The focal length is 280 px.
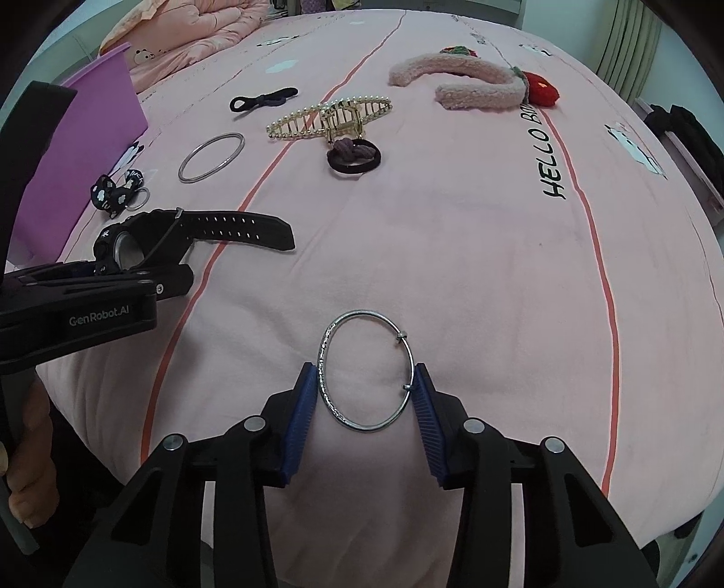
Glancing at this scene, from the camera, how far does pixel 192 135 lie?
0.769 ft

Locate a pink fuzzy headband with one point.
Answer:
(470, 86)

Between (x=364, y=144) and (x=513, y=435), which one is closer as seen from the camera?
(x=513, y=435)

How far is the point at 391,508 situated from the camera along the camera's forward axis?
0.096m

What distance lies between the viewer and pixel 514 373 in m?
0.114

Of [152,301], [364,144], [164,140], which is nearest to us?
[152,301]

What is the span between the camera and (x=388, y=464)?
0.343 ft

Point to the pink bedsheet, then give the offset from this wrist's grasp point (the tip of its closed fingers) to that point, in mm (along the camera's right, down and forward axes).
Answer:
[475,253], offset (60, -67, 14)

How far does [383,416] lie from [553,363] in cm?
8.9

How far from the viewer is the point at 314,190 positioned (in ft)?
0.556

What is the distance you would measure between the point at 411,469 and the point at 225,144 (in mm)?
295

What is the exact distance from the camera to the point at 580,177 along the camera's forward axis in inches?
6.77

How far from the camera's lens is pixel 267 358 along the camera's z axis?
126mm

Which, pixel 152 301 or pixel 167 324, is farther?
pixel 167 324

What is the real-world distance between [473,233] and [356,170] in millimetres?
88

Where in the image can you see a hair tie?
(354, 158)

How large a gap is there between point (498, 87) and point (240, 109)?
0.278 metres

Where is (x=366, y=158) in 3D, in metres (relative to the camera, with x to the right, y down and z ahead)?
(0.002, -0.107, 0.178)

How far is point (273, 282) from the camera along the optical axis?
0.143 m

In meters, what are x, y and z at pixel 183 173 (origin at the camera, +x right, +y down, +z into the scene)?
(-0.172, -0.128, 0.200)

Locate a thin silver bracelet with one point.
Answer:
(366, 369)
